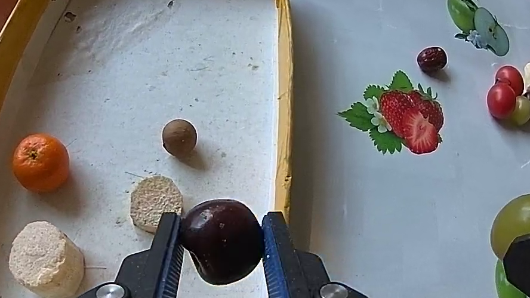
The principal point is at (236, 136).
Can you work out the 3D position of the dark plum relative to the camera? Please use x right, y forward, z up and give the numbers in m.
(0.001, 0.109, -0.035)

